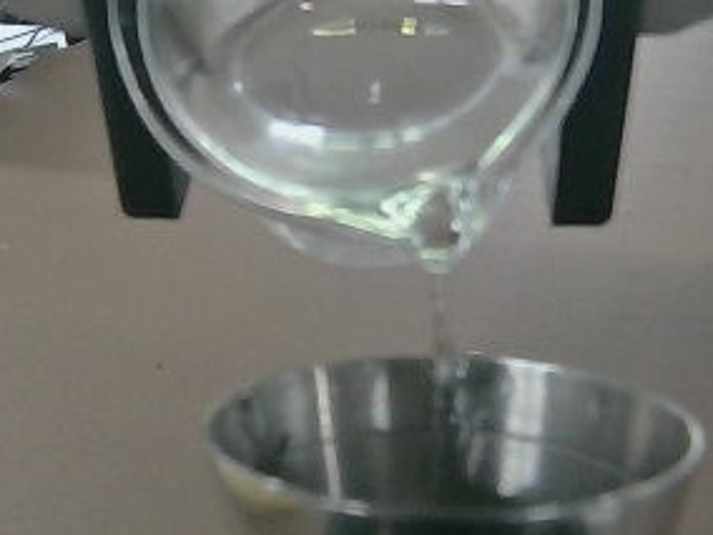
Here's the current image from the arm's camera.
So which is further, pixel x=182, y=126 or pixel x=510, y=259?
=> pixel x=510, y=259
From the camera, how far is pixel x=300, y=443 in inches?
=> around 4.5 in
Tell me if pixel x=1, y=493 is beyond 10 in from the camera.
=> yes
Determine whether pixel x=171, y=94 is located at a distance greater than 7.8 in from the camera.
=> no
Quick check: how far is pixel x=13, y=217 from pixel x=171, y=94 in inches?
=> around 23.7 in
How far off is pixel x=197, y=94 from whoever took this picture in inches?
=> around 4.9 in
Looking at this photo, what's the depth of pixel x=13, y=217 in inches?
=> around 27.5 in
